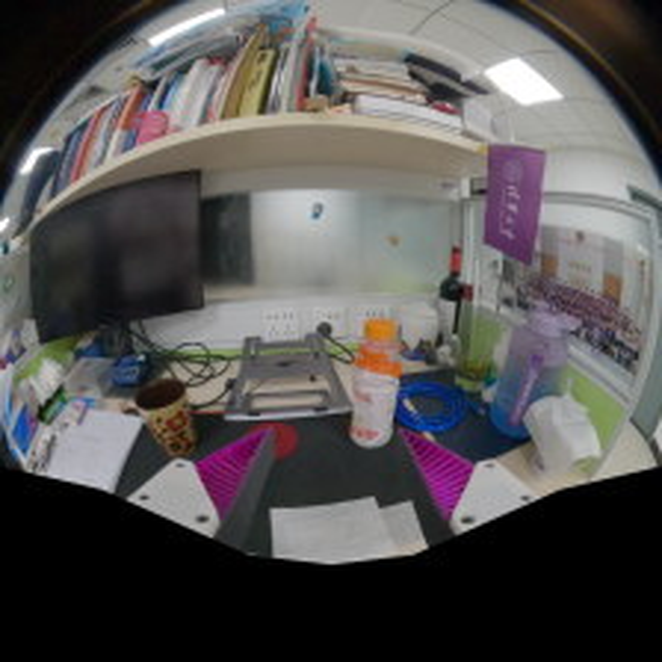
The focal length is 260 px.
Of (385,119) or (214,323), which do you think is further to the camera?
(214,323)

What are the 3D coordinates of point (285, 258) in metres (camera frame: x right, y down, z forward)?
(-0.111, -0.166, 0.583)

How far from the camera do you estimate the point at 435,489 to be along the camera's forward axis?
0.263ft

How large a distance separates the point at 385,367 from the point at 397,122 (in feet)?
1.157

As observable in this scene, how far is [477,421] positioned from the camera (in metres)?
0.383

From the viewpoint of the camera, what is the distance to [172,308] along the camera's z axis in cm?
49.6

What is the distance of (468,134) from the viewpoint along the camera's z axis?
0.993 ft

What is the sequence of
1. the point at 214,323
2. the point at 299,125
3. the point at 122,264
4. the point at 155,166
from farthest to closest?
the point at 214,323 → the point at 122,264 → the point at 155,166 → the point at 299,125

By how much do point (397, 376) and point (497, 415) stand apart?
0.223 m

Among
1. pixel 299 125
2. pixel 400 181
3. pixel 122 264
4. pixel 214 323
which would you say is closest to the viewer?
pixel 299 125

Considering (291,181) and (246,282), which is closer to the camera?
(291,181)

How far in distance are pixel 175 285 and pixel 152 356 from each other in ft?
0.835

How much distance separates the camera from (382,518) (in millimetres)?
239

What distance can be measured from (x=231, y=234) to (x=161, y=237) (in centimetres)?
17.1

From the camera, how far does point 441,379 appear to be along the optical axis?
526 millimetres

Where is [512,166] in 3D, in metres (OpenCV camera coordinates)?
(0.270, -0.244, 0.249)

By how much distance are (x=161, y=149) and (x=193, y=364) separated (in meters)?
0.509

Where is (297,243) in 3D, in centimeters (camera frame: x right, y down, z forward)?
(-8.3, -19.9, 57.4)

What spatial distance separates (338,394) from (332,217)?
0.391m

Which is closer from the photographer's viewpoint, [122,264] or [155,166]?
[155,166]

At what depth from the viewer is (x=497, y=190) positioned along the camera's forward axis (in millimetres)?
304

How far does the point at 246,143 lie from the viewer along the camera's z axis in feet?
1.041

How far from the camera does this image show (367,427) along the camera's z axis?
327 mm
